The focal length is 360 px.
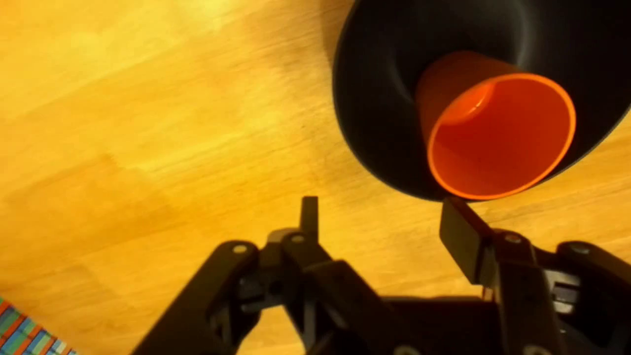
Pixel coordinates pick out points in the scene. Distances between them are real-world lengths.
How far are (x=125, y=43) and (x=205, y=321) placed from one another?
0.836 feet

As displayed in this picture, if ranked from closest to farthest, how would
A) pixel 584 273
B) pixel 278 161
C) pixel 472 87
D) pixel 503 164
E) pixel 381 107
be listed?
pixel 584 273 < pixel 472 87 < pixel 503 164 < pixel 381 107 < pixel 278 161

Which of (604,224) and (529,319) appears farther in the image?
(604,224)

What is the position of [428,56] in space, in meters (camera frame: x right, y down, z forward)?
(0.079, -0.087, 0.256)

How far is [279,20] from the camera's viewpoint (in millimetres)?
253

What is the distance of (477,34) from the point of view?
0.247m

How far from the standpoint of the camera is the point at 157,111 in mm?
300

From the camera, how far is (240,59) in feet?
0.888

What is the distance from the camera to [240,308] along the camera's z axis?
112mm

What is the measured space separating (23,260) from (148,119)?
27.1 cm

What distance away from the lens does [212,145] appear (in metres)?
0.316

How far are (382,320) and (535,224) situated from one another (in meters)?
0.330

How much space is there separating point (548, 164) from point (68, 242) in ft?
1.500

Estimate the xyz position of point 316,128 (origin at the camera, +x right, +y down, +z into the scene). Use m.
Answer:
(-0.001, -0.042, 0.300)

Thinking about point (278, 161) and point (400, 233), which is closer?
point (278, 161)

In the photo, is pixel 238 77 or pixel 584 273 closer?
pixel 584 273

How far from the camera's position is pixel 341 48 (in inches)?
7.47

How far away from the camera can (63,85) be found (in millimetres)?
291

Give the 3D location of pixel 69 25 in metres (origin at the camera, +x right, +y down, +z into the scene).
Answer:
(-0.180, -0.112, 0.263)

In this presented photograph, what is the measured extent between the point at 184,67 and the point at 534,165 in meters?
0.251

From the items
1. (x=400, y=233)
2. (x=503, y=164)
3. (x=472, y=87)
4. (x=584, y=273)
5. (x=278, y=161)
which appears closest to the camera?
(x=584, y=273)

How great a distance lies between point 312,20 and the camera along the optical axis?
25.2 centimetres

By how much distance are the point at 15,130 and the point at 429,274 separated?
42.1 centimetres
